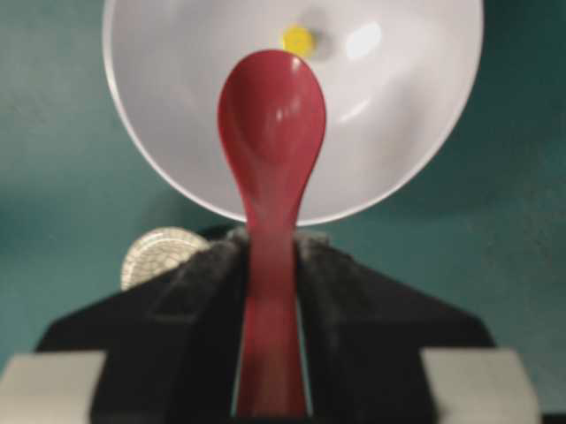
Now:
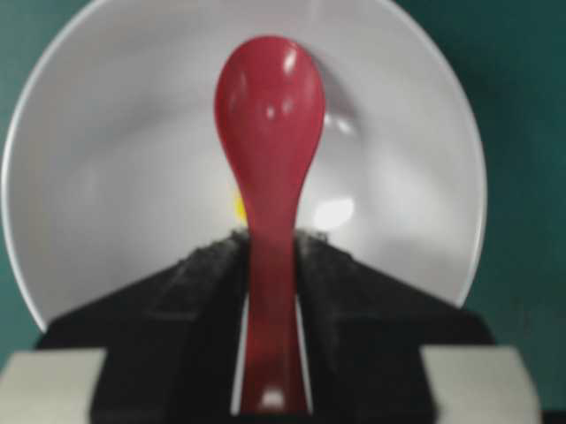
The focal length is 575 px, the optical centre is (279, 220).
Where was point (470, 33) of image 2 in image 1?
out of view
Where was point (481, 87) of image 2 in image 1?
out of view
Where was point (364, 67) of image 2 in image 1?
out of view
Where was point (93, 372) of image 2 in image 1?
on the gripper
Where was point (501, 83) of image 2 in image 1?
out of view
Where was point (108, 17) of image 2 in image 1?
out of view
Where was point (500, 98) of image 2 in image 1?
out of view
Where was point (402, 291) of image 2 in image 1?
on the gripper
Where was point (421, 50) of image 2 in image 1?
out of view
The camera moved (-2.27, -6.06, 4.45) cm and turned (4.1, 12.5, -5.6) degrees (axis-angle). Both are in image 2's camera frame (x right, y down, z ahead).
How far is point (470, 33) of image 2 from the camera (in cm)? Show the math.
Same point in image 1: out of view, so can't triangulate
Depth by eye ≈ 23.2 cm
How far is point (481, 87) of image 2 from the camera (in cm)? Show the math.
Same point in image 1: out of view, so can't triangulate
Depth by eye ≈ 23.4 cm
